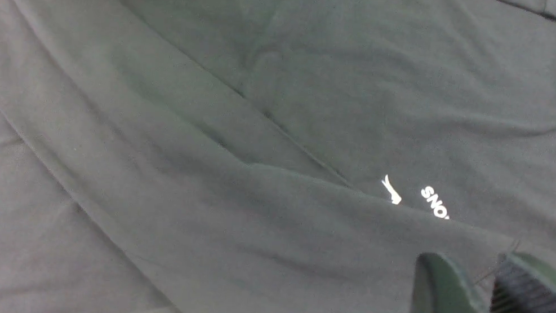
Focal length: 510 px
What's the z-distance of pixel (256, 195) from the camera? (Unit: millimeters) 374
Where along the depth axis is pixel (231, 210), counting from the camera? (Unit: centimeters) 37.0
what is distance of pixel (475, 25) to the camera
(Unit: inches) 16.9
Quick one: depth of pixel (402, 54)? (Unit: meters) 0.417
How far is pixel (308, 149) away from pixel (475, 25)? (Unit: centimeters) 18.3
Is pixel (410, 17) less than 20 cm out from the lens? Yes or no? No
